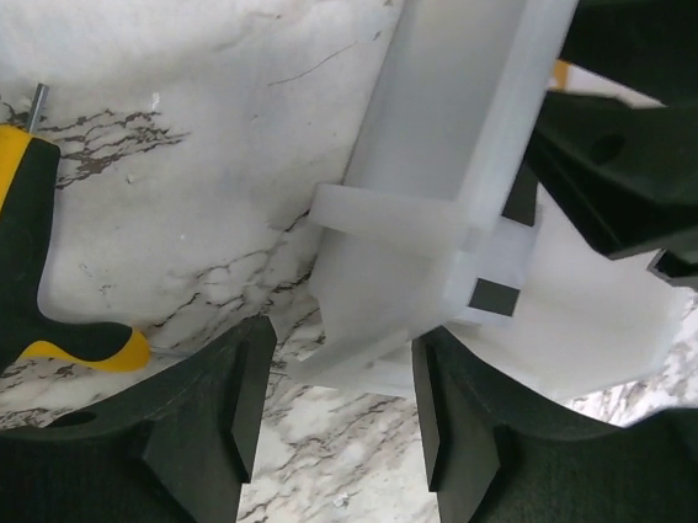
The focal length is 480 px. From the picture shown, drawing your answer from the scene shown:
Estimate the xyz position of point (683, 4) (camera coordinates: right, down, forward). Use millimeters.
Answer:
(82, -63, 116)

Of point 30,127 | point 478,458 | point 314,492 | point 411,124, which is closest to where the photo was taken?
point 478,458

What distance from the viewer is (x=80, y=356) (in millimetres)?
134

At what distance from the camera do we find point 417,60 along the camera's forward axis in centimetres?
15.9

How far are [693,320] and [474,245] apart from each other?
346mm

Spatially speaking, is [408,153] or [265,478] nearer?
[408,153]

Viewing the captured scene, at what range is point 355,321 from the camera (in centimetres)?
14.7

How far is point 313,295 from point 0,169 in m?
0.101

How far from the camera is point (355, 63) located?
174 mm

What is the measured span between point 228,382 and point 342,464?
0.395ft

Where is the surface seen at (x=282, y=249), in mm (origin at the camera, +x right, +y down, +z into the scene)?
(-24, -4, 173)

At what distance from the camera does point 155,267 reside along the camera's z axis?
152mm

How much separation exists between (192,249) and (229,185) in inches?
0.94

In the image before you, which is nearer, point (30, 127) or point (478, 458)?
point (478, 458)

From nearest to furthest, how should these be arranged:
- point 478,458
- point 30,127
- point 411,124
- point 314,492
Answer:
point 478,458
point 30,127
point 411,124
point 314,492

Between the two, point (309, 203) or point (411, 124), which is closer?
point (411, 124)

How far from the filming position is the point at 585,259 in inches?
8.01

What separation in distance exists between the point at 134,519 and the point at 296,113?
0.133 meters

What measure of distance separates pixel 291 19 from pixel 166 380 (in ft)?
0.404

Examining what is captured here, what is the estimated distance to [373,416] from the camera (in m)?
0.210

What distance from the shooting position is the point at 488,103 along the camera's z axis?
120 mm

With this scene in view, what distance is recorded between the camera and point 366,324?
14.0 cm

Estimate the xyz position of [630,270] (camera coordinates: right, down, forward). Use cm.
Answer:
(11.8, 0.4, 19.7)
